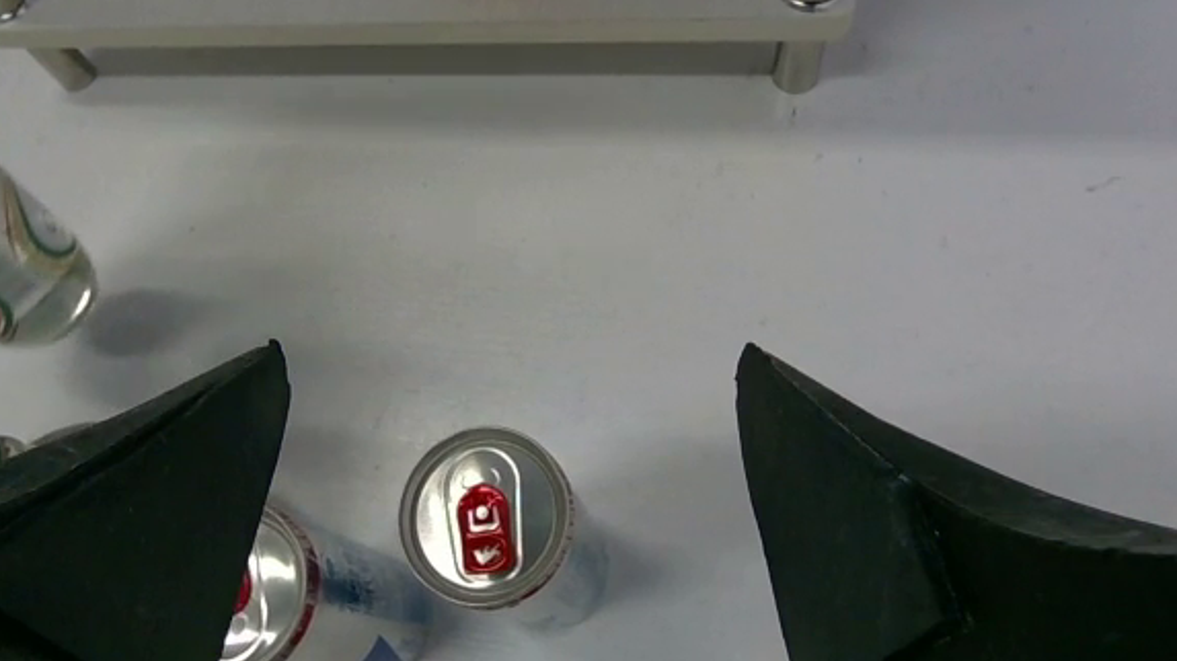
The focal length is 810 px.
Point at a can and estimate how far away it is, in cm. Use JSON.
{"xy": [500, 536], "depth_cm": 23.1}
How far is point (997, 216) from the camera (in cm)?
39.1
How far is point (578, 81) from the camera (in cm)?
46.9
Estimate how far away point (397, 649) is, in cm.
31.6
